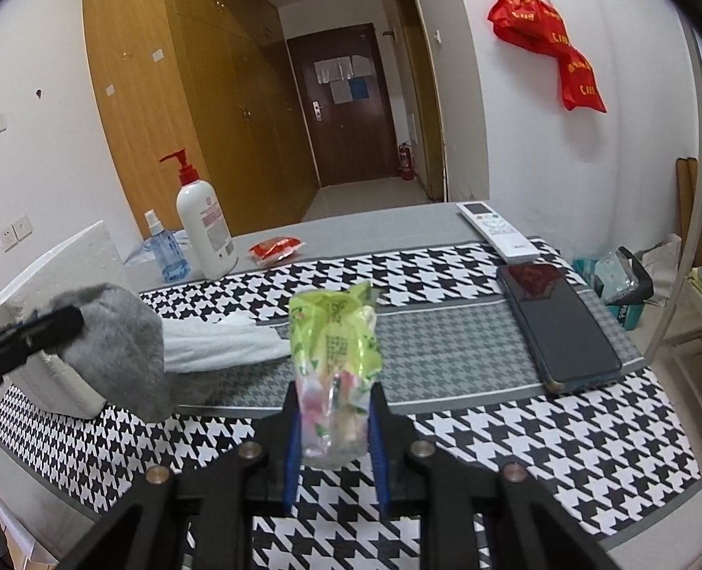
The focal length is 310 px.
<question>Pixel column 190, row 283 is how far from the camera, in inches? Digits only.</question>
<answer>17.4</answer>
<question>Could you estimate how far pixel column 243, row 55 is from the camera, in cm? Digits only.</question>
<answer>173.9</answer>
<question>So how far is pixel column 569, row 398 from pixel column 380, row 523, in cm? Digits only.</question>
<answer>15.8</answer>
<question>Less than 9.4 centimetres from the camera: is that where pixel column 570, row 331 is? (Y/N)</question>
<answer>N</answer>
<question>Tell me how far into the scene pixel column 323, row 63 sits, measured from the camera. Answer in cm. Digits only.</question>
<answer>300.3</answer>
